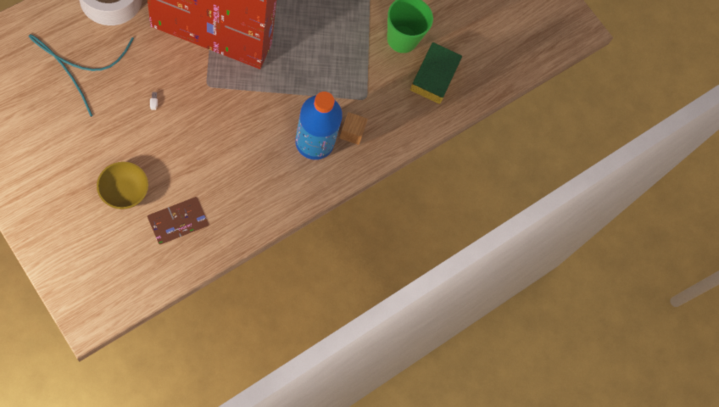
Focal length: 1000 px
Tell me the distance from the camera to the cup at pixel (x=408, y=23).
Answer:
Approximately 5.8 feet.
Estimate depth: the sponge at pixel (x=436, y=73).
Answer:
Approximately 5.7 feet.
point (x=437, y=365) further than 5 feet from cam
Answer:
Yep.
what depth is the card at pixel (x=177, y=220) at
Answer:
Approximately 5.3 feet.
